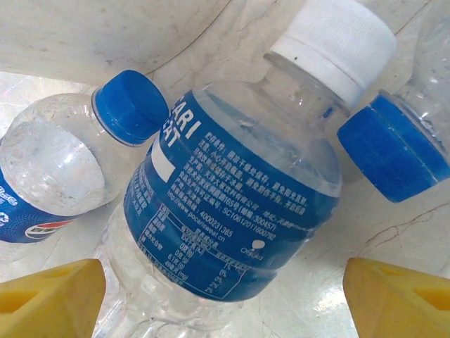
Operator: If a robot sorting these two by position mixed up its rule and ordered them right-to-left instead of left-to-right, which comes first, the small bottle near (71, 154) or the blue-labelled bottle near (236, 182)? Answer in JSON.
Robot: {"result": "the blue-labelled bottle"}
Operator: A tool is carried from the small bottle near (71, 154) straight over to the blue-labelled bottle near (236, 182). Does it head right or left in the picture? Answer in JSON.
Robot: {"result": "right"}
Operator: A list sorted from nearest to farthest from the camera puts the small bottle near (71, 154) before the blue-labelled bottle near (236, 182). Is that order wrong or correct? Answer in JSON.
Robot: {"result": "wrong"}
